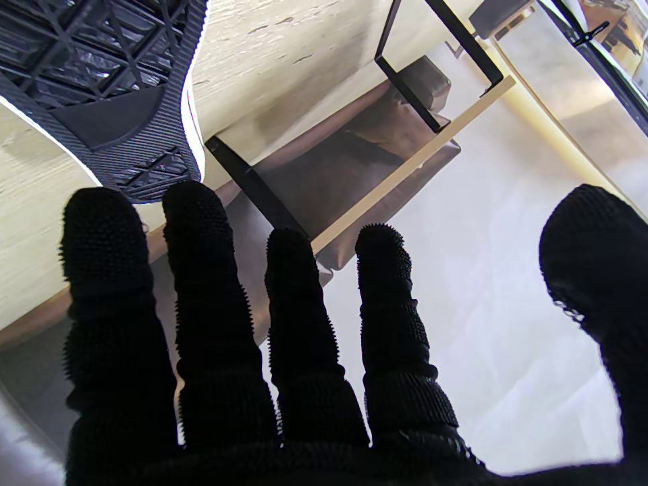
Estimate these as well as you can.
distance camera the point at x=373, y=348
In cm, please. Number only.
11.0
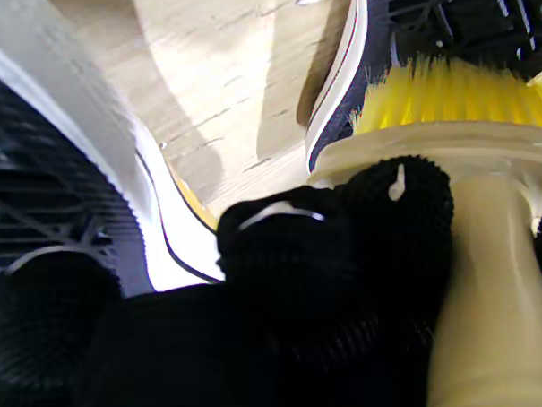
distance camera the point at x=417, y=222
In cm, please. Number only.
7.0
